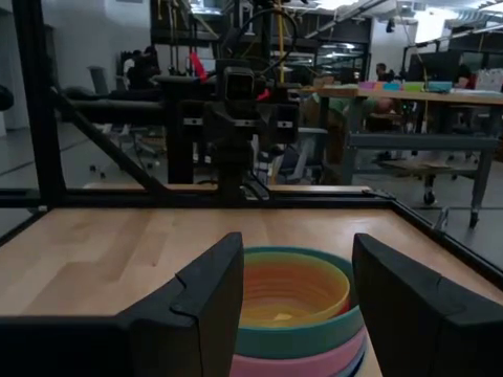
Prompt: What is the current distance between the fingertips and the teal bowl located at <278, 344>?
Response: around 5.4 inches

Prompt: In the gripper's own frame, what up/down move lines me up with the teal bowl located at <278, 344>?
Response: 4.5 inches down

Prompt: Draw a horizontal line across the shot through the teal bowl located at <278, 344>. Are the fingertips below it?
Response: no

